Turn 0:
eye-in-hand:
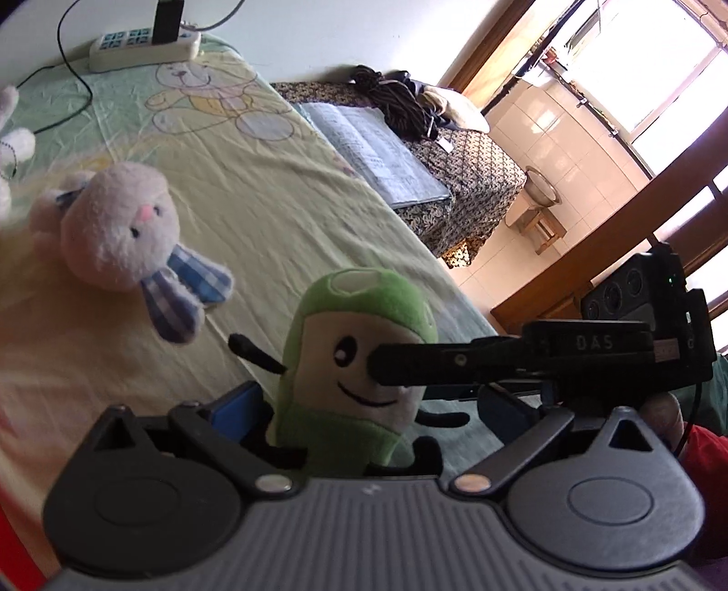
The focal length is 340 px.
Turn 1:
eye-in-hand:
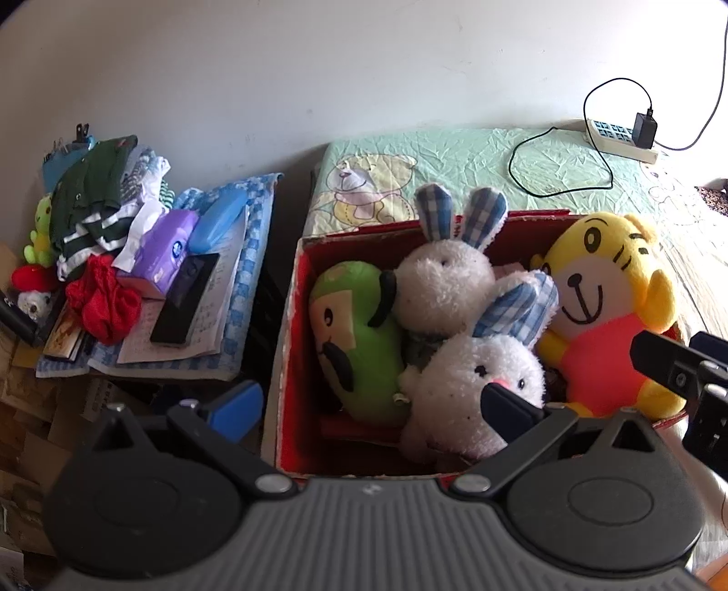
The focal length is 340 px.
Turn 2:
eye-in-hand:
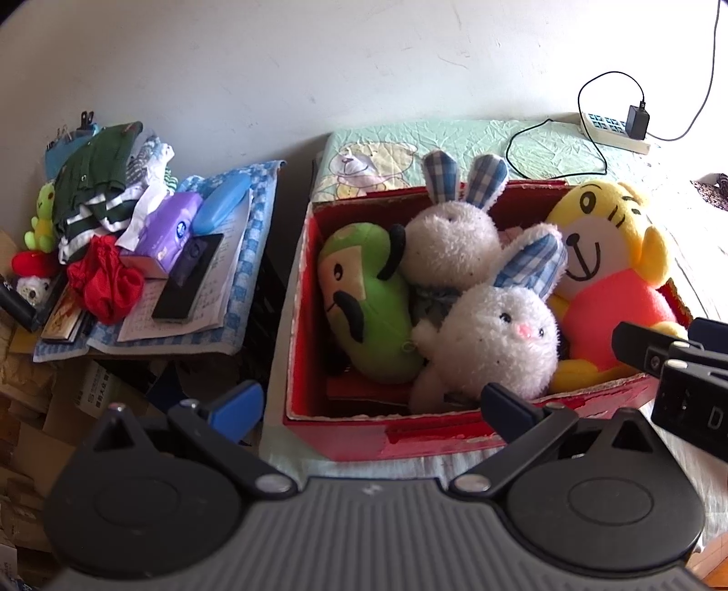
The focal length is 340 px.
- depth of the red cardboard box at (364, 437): 19.2 centimeters
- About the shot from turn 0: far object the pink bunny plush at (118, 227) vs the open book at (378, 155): the open book
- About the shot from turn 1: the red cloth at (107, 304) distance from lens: 41.1 centimeters
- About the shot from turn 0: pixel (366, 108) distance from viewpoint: 67.5 centimeters
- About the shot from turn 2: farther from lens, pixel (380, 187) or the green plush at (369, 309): pixel (380, 187)
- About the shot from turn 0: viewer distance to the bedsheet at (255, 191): 27.0 centimeters
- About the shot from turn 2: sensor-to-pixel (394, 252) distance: 23.3 centimeters
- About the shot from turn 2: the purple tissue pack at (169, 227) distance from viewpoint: 44.7 centimeters
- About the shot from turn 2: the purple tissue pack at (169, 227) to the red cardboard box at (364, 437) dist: 44.9 centimeters
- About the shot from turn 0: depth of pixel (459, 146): 84.4 centimeters
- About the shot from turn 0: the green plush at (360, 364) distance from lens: 14.3 centimeters
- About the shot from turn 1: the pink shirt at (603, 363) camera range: 19.8 centimeters
